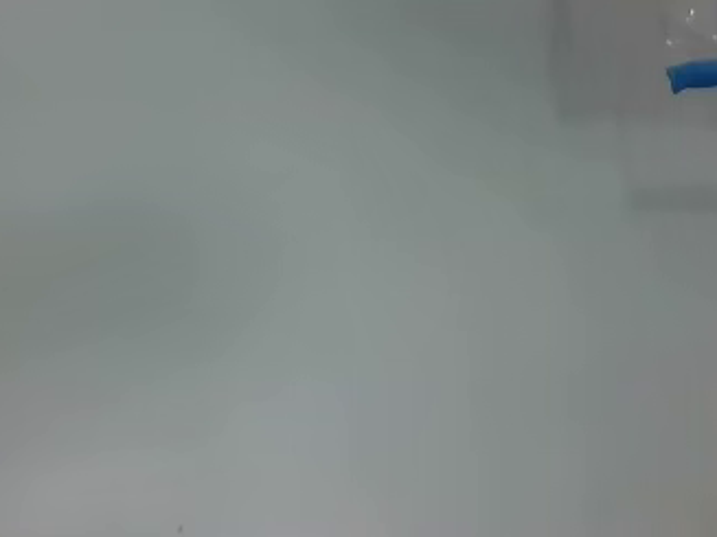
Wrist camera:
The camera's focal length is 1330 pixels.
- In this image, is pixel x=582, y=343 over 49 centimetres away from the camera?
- no
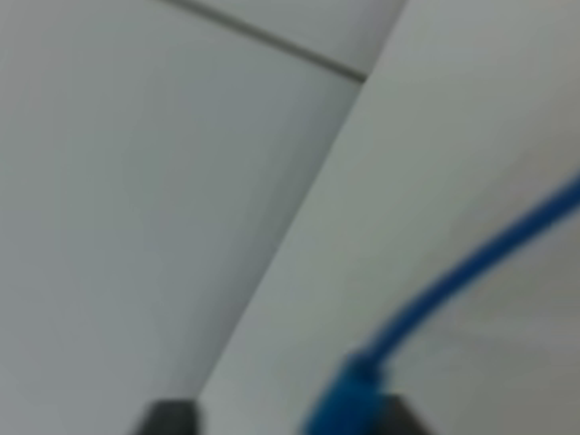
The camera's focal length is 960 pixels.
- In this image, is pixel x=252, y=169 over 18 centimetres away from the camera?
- yes
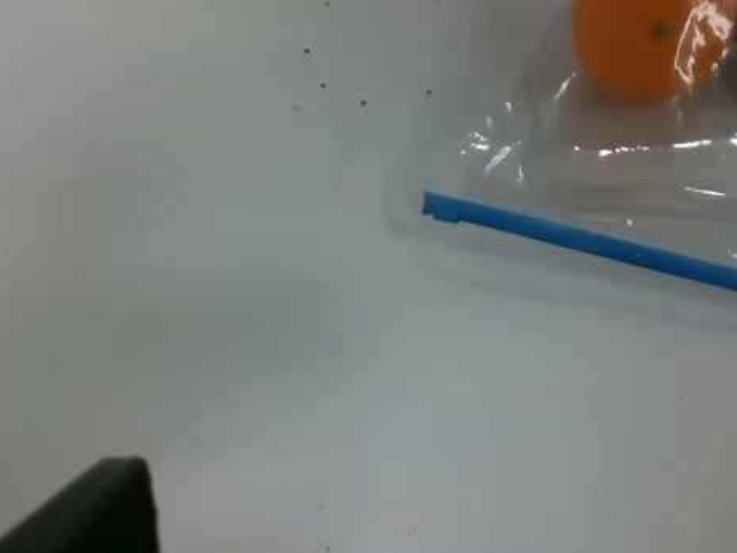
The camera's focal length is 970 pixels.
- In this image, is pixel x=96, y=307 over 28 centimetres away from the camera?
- yes
